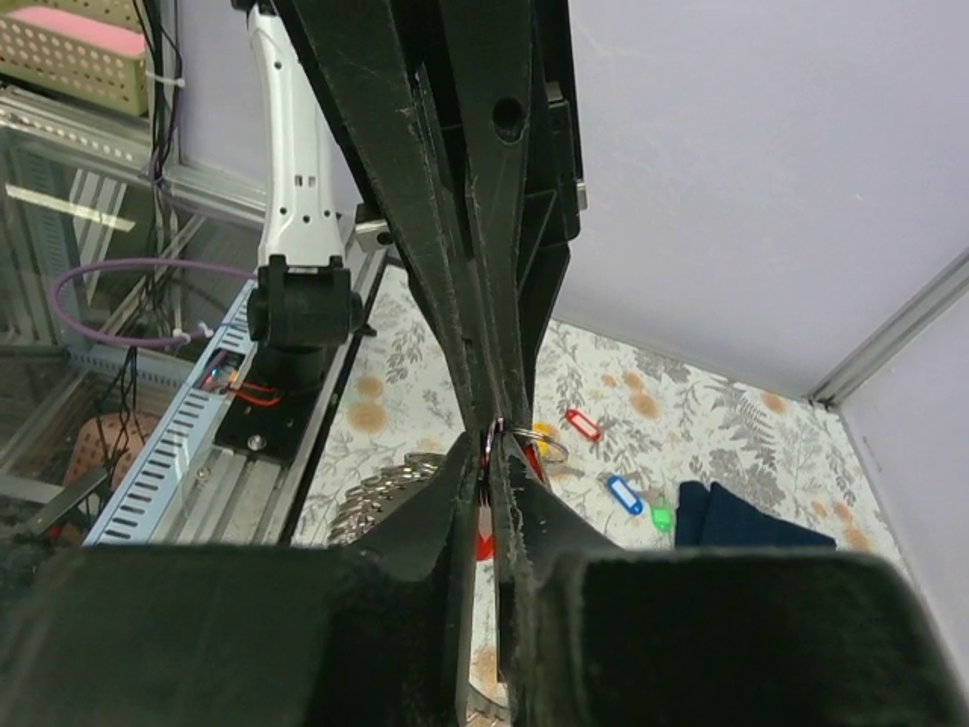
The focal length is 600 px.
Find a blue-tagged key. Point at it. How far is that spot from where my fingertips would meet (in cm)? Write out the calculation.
Where the fingertips would meet: at (487, 444), depth ~ 14.9 cm
Blue-tagged key: at (624, 492), depth ~ 63.3 cm
Forward = object depth - fingertip depth = 63.3 - 14.9 = 48.4 cm
Right of the fingertips ~ 14.5 cm
Down from the fingertips ~ 11.3 cm
Total distance = sqrt(forward**2 + right**2 + down**2) = sqrt(48.4**2 + 14.5**2 + 11.3**2) = 51.8 cm
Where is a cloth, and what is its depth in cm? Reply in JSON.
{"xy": [715, 518], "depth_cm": 62.7}
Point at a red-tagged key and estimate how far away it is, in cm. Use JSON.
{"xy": [586, 427], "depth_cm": 68.3}
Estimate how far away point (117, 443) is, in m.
0.490
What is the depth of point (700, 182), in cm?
73.3
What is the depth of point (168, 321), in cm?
59.5
